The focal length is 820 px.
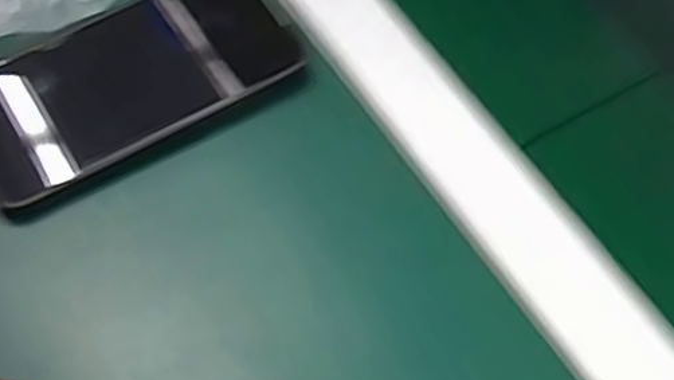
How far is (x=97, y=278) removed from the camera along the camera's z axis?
1.430 ft

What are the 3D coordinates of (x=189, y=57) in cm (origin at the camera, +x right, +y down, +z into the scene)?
(-7.4, -6.6, 40.8)

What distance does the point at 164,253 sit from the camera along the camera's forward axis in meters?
0.435

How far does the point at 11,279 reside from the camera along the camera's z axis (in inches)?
16.92

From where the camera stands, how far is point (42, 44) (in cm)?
40.0

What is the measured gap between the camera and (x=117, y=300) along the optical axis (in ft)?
1.480

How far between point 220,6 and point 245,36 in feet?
0.064

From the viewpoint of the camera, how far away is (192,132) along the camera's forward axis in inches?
15.02

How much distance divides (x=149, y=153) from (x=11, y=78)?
0.075 m

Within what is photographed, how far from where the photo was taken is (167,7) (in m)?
0.401

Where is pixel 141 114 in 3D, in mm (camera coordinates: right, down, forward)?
(-99, -38, 412)

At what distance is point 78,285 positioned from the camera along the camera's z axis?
443mm

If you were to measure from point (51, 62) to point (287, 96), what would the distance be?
116 mm

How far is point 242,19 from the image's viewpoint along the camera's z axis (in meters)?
0.413

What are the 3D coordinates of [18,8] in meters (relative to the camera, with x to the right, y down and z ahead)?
(-0.157, -0.089, 0.398)
